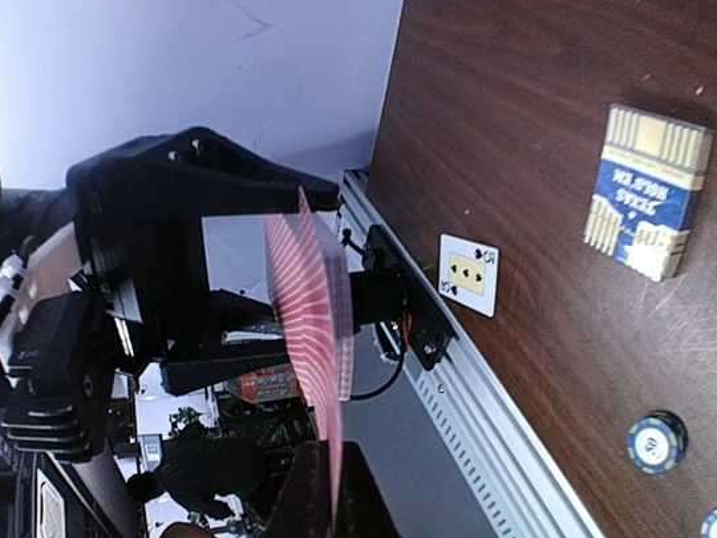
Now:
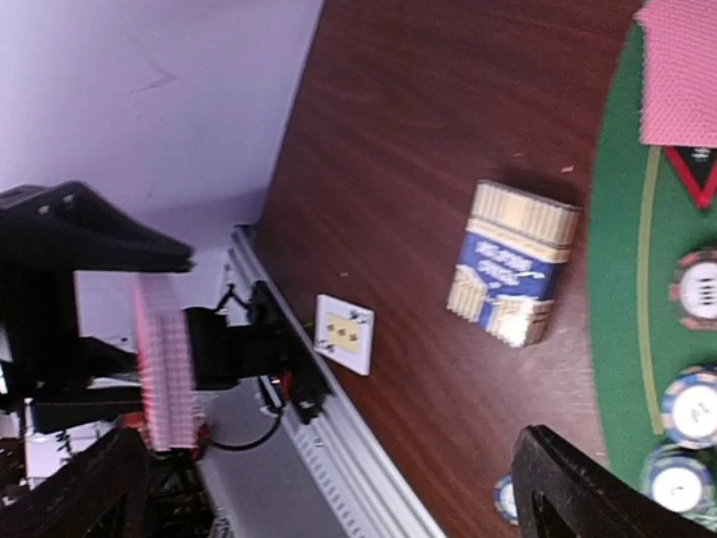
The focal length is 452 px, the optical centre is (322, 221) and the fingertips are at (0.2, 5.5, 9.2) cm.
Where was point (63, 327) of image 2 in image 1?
[191, 281]
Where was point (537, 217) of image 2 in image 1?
[672, 141]
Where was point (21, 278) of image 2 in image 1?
[149, 231]
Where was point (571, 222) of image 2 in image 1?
[707, 146]
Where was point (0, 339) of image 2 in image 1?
[128, 298]
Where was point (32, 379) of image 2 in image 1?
[162, 338]
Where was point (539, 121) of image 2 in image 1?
[666, 41]
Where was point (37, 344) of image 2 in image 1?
[166, 301]
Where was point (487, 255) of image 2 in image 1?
[624, 184]
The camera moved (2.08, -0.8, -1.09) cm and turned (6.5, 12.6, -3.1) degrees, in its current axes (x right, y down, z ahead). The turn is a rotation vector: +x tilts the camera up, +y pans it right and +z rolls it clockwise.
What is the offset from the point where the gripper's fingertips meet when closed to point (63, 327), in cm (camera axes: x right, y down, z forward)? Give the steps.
Same point in image 1: (191, 281)
Lens distortion: too large to triangulate
Depth ≈ 20.0 cm
Right of the camera ≈ -13.3 cm
Down from the camera ≈ 5.4 cm
From the fingertips = (right, down, depth) − fingertips = (-13.3, 5.4, 20.0) − (0.2, 5.5, 9.2) = (-13.5, -0.1, 10.8) cm
Between the fingers? no
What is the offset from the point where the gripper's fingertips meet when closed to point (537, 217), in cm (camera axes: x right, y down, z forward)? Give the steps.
Same point in image 1: (672, 141)
Lens distortion: too large to triangulate
Depth ≈ 24.3 cm
Right of the camera ≈ 12.5 cm
Down from the camera ≈ -0.2 cm
From the fingertips = (right, down, depth) − fingertips = (12.5, -0.2, 24.3) − (0.2, 5.5, 9.2) = (12.3, -5.7, 15.1) cm
Between the fingers? no
